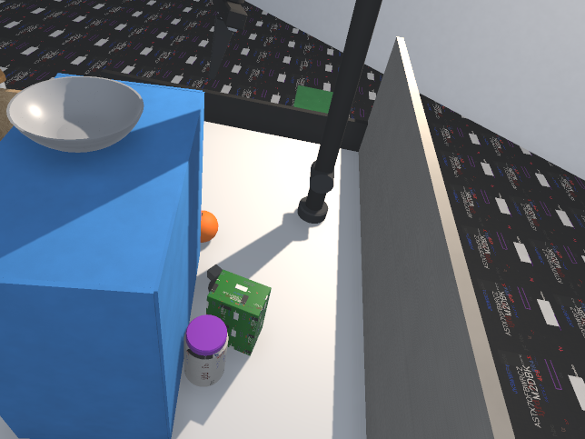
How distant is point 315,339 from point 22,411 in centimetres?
51.0

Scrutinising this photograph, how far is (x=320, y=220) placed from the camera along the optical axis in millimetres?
1078

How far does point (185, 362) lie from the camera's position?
70.2 centimetres

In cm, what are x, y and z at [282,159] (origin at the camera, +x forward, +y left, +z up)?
(126.6, 3.0, 18.9)

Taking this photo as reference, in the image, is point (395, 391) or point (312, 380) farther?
point (312, 380)

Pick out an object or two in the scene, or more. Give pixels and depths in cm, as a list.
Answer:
- box (239, 308): 70.1 cm
- bowl (75, 113): 54.3 cm
- jar (205, 350): 65.0 cm

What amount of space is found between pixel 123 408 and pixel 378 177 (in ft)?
2.399

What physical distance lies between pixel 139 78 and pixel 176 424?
3.362 feet

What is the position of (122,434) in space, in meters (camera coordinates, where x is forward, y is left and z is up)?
(0.630, 0.263, -0.332)

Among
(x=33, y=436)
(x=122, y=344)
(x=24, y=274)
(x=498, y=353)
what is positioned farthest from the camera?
(x=498, y=353)

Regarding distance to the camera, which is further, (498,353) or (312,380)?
(498,353)

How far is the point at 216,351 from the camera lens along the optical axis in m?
0.660

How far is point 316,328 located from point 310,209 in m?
0.327

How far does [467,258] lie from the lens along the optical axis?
213.9 centimetres

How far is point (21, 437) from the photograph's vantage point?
625 mm

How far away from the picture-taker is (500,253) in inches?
87.13

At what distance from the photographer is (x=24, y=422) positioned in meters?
0.582

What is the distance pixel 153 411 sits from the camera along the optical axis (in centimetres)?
56.9
